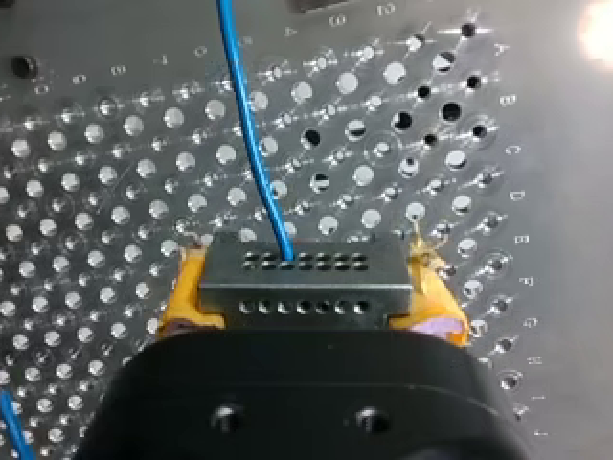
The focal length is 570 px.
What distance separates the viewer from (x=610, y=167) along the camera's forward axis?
239 millimetres

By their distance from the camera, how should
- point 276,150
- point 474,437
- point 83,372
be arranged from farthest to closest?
point 83,372, point 276,150, point 474,437

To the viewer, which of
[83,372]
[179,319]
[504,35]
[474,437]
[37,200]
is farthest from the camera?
[83,372]

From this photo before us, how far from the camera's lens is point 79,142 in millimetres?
273

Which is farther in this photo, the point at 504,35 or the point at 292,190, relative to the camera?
the point at 292,190

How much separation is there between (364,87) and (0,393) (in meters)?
0.27

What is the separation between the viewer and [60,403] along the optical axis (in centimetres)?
32.3

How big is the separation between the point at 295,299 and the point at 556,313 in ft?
0.61

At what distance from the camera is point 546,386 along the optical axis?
10.75 inches

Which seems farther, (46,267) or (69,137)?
(46,267)

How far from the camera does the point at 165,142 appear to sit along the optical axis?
26.7 centimetres

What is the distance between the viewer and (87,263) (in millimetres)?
293

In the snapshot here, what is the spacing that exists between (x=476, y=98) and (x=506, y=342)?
0.11 metres

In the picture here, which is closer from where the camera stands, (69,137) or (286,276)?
(286,276)

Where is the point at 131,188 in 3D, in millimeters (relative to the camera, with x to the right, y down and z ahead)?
(-84, -20, 276)

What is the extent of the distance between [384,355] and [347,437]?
1.6 centimetres

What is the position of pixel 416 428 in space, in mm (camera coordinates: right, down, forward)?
(14, 24, 71)

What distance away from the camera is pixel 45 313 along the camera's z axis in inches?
12.05

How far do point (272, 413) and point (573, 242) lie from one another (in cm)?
21.5

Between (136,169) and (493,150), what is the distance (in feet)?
0.53

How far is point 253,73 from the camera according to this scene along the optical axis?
0.820ft

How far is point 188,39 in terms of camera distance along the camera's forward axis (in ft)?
0.82

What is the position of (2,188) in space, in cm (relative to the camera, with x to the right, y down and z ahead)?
(-15.3, -2.1, 28.9)
